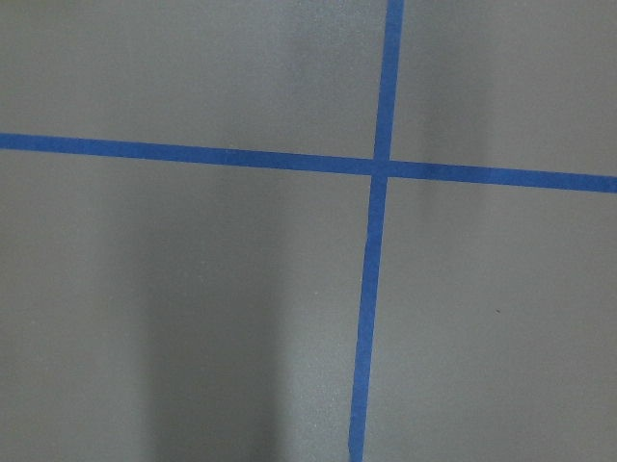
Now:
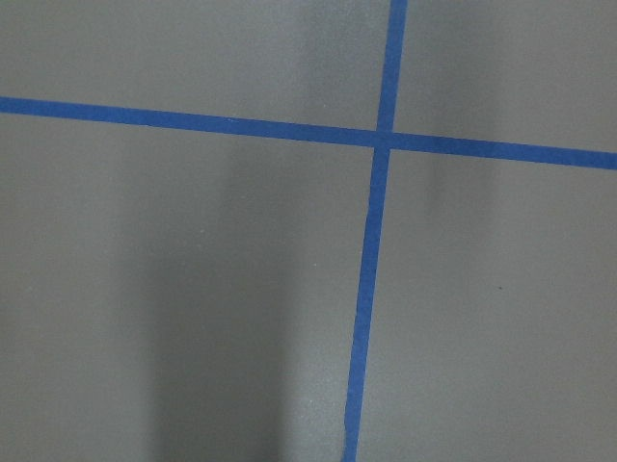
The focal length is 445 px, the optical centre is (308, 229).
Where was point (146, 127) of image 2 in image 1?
[143, 160]
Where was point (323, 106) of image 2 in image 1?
[320, 135]
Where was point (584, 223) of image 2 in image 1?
[580, 246]
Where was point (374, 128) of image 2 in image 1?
[371, 157]
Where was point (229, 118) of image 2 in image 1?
[227, 150]
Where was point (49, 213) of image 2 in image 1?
[49, 248]
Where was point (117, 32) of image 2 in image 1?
[110, 65]
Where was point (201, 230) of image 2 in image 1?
[202, 261]
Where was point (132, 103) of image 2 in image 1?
[128, 136]
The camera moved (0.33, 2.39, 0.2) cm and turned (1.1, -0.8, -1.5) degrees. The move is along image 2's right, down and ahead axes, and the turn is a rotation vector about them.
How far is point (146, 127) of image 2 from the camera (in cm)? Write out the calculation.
Same point in image 1: (143, 160)
Lens distortion: small
With the camera's turn undone = (143, 160) rotated by (-1.1, 0.8, 1.5) degrees = (152, 165)
Parallax in y = 165 − 127 = 38 px
Pixels from centre = 165 − 229 = -64 px
Depth = (focal length × move down − pixels from centre × move ahead) / parallax = (445 × 2.39 − (-64) × 0.2) / 38 = (1063.55 − (-12.8)) / 38 = 1076.35 / 38 = 28.3 cm
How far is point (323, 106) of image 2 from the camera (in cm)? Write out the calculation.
Same point in image 1: (320, 135)
Lens distortion: small
With the camera's turn undone = (320, 135) rotated by (-1.1, 0.8, 1.5) degrees = (328, 144)
Parallax in y = 144 − 106 = 38 px
Pixels from centre = 144 − 229 = -85 px
Depth = (focal length × move down − pixels from centre × move ahead) / parallax = (445 × 2.39 − (-85) × 0.2) / 38 = (1063.55 − (-17)) / 38 = 1080.55 / 38 = 28.4 cm
